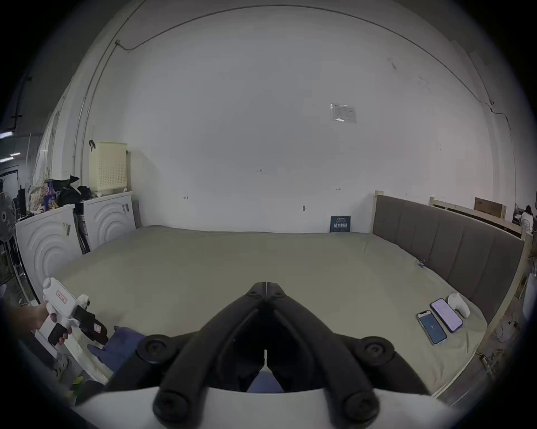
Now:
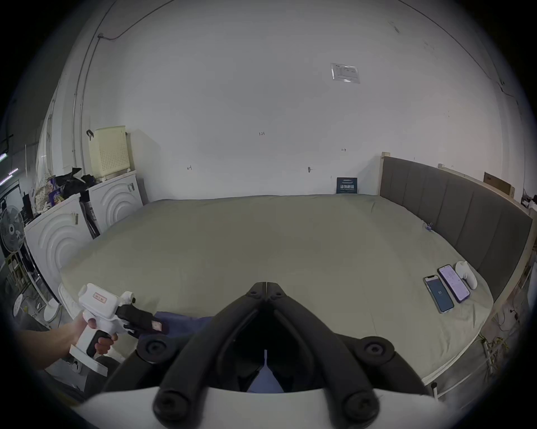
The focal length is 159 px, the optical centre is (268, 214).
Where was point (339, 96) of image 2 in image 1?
[336, 135]
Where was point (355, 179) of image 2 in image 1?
[348, 218]
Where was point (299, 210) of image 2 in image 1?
[293, 249]
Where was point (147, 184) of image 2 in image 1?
[142, 207]
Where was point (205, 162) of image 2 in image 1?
[202, 193]
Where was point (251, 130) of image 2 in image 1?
[250, 165]
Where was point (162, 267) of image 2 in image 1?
[154, 299]
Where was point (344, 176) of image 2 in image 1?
[337, 214]
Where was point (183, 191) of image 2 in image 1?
[177, 219]
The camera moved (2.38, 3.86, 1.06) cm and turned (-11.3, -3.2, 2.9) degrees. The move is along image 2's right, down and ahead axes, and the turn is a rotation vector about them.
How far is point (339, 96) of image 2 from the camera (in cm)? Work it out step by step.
Match in image 1: (336, 135)
Lens distortion: too large to triangulate
Depth by eye ≈ 86.8 cm
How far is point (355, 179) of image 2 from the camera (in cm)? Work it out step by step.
Match in image 1: (348, 218)
Lens distortion: too large to triangulate
Depth by eye ≈ 110.3 cm
